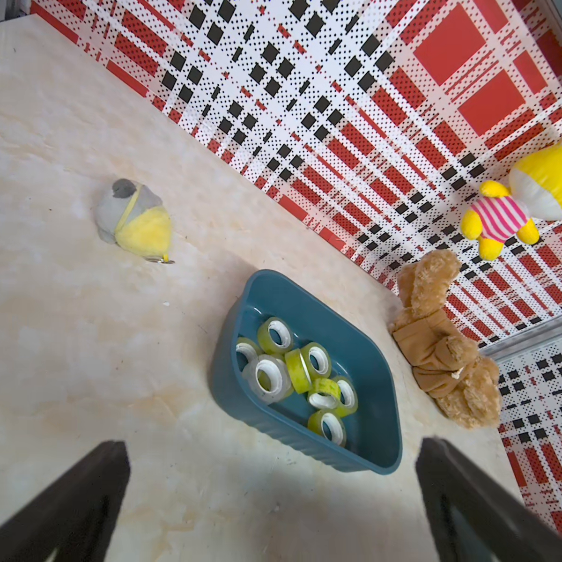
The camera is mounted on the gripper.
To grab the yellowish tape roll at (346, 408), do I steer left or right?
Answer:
right
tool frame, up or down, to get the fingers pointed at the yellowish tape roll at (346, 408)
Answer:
down
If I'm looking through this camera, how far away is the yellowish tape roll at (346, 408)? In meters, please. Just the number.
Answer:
0.415
